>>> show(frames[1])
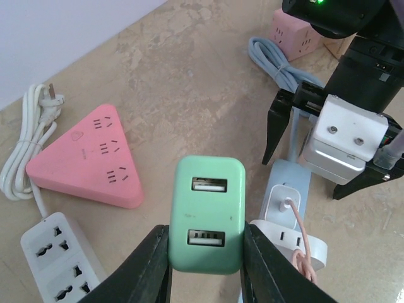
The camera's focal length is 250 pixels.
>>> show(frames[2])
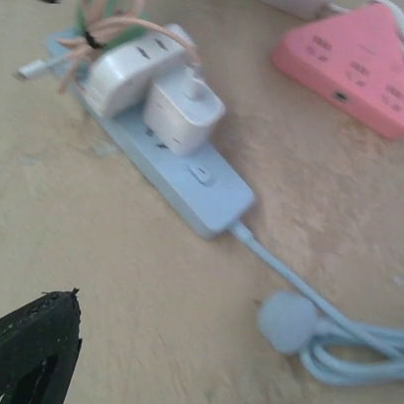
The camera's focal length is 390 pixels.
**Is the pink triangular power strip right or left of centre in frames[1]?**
left

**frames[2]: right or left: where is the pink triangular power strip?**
right

